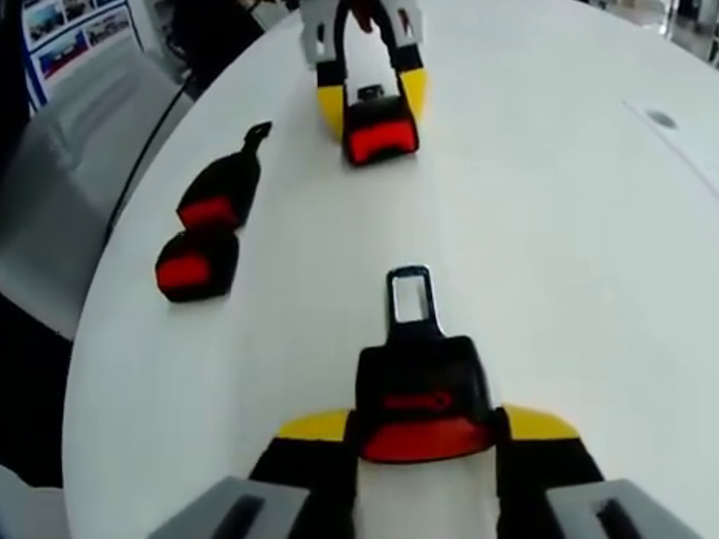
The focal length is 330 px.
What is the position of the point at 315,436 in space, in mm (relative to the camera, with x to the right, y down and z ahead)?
(-14, 48, 86)

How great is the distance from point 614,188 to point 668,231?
2.02 inches

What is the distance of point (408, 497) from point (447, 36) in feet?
1.89

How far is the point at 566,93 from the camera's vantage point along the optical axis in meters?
0.26

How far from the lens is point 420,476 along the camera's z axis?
11.3cm

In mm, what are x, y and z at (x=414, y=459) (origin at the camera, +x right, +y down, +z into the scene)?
(16, 65, 98)

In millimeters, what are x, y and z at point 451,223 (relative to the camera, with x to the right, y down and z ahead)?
(53, -27, 184)

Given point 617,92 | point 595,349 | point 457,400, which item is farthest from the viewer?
point 617,92

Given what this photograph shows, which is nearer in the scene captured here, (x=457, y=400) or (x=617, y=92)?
(x=457, y=400)

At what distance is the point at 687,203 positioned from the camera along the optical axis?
5.89 inches

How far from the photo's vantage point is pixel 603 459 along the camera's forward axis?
92 mm

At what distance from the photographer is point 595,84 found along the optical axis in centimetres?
26.8

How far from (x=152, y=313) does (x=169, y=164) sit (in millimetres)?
217

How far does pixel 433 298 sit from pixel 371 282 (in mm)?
35

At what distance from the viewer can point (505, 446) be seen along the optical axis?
2.96 inches

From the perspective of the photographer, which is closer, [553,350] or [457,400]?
[457,400]

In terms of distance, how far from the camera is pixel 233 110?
377mm

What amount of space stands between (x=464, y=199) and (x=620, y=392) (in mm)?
144

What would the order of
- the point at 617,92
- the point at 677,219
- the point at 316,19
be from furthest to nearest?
the point at 617,92 → the point at 316,19 → the point at 677,219

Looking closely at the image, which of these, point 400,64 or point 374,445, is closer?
point 374,445

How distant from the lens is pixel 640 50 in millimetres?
356

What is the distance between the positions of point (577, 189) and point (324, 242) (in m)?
0.17

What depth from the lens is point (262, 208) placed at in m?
0.23
